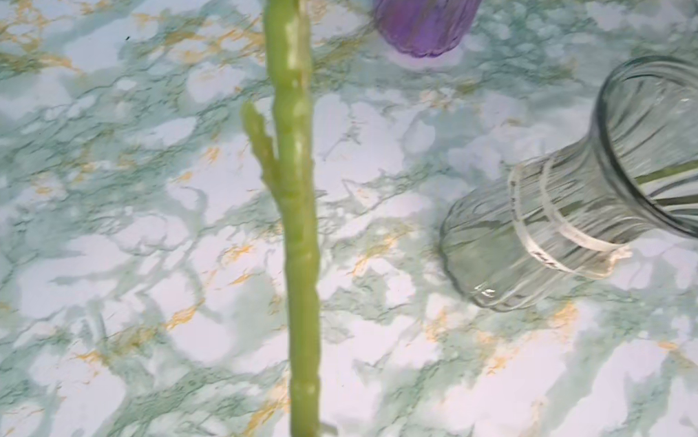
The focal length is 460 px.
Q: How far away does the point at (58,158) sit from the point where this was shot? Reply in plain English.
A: Depth: 387mm.
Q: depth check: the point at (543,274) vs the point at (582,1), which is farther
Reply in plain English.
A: The farther one is the point at (582,1).
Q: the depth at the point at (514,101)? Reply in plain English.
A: Maybe 532mm.
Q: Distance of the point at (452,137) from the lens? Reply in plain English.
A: It's 497mm away.
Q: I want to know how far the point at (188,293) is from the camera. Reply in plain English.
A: About 379mm.
